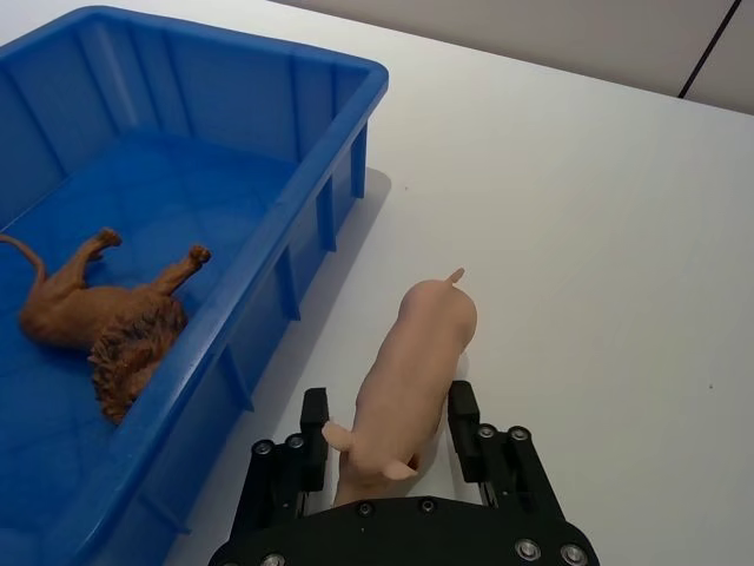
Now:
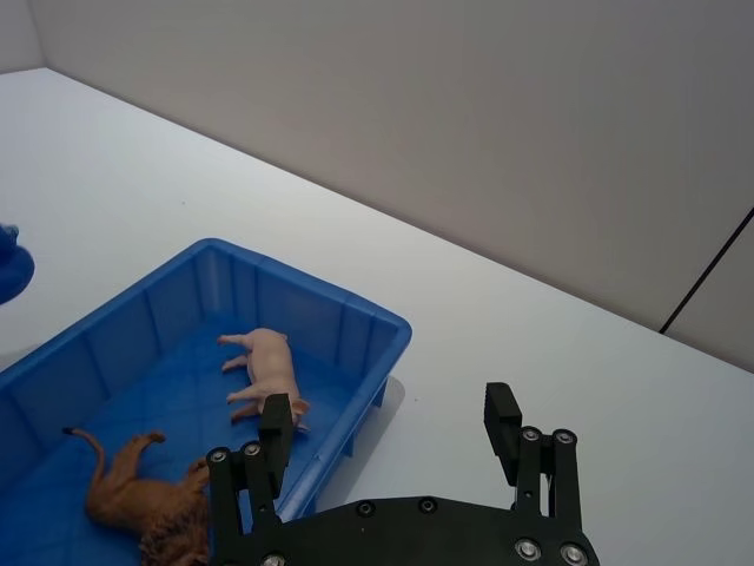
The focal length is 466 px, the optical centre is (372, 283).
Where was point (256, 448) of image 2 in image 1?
on the gripper
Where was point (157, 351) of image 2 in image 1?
[58, 170]
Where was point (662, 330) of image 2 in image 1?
[681, 94]
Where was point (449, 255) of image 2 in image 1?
[419, 49]
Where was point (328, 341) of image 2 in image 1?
[282, 128]
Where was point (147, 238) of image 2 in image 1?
hidden
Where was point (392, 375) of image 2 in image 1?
[372, 168]
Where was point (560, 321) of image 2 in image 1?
[562, 97]
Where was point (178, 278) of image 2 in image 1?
[58, 59]
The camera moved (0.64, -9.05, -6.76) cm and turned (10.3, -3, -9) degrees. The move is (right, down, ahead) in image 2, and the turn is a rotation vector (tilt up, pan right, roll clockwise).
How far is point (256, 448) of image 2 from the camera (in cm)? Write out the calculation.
Same point in image 1: it moves with the camera, so can't triangulate
Estimated depth ≈ 14.9 cm
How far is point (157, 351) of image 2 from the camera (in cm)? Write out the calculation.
Same point in image 1: (58, 170)
Lens distortion: small
Corrected for the turn = (58, 170) rotated by (-10.3, 3, 9) degrees = (116, 215)
Shift in y = 215 - 351 = -136 px
Pixels from centre = 215 - 283 = -68 px
Depth = (focal length · move down - pixels from centre · move ahead) / shift = (466 · (-9.05) - (-68) · (-6.76)) / (-136) = (-4217.3 - 459.68) / (-136) = -4676.98 / (-136) = 34.4 cm
